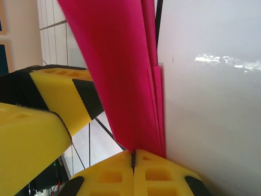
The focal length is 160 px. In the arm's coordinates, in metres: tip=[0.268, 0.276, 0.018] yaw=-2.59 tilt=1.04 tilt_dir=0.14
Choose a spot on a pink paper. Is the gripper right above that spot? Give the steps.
Pink paper: at (122, 73)
Going straight down, the gripper lands at: (147, 154)
Error right in the picture ≈ 0.002 m
Error up in the picture ≈ 0.048 m
Picture right, in the arm's axes = (cos(yaw), sin(yaw)) = (cos(-2.59), sin(-2.59)) = (-0.852, -0.524)
Picture up, in the arm's axes = (-sin(yaw), cos(yaw)) = (0.524, -0.852)
Move = error right × picture right + error up × picture up = 0.002 × (-0.852, -0.524) + 0.048 × (0.524, -0.852) = (0.023, -0.042) m
New position = tip + move = (0.268, 0.276) + (0.023, -0.042) = (0.291, 0.234) m
Length of the move = √(0.023² + (-0.042)²) = 0.048 m
Lined up (within 0.02 m)? 0.048 ≥ 0.02, so no
